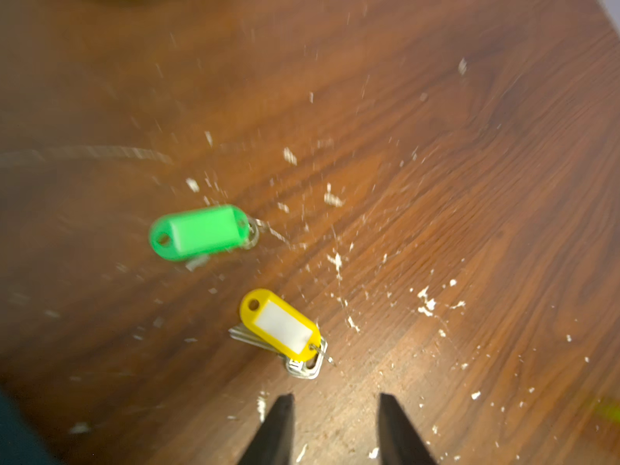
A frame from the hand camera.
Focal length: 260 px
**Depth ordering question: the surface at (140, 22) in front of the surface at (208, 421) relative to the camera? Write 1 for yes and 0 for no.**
0

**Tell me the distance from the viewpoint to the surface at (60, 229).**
13.2cm

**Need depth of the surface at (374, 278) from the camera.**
16.0cm

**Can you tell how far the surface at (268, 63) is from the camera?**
17.1cm

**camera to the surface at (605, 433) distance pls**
17.8cm

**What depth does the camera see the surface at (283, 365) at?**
13.9cm

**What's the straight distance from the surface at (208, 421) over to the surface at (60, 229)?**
11.0cm

